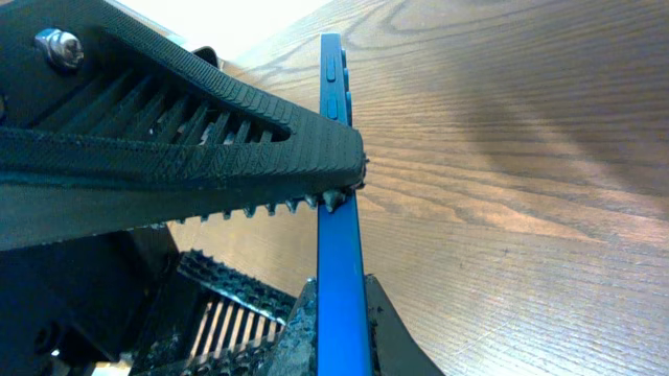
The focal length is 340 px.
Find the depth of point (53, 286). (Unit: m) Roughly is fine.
0.09 m

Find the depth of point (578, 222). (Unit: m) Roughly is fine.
0.23 m

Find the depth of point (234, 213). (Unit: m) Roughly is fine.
0.62 m

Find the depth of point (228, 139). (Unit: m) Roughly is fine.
0.07 m

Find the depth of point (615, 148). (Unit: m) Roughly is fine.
0.23 m

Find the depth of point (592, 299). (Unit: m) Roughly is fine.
0.21 m

